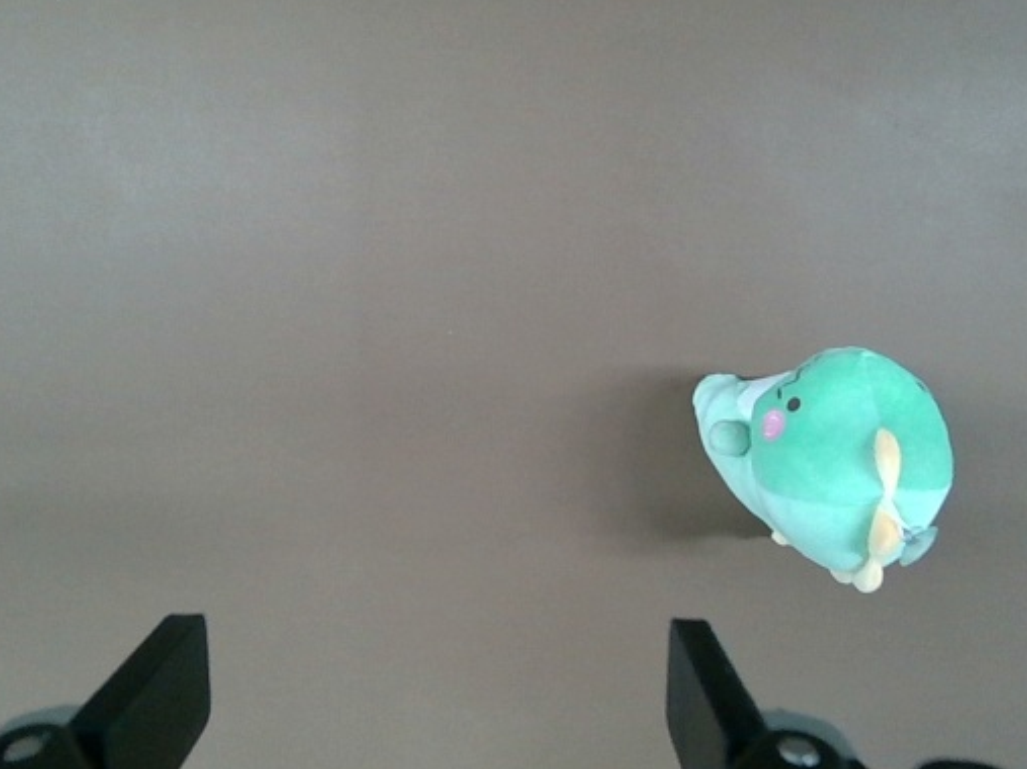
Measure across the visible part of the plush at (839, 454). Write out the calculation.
Actual size ~ 12.1 cm
Edges: (782, 373), (915, 562)
Size in the image = sqrt((915 - 782)**2 + (562 - 373)**2) = 231 px
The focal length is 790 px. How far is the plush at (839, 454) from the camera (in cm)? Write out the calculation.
Depth = focal length * actual size / size in the image = 790 * 12.1 / 231 = 41.4 cm
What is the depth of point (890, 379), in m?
0.411
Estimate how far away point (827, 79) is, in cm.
54.7
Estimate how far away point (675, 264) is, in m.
0.567
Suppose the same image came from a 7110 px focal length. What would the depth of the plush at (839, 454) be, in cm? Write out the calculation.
Depth = focal length * actual size / size in the image = 7110 * 12.1 / 231 = 372.4 cm
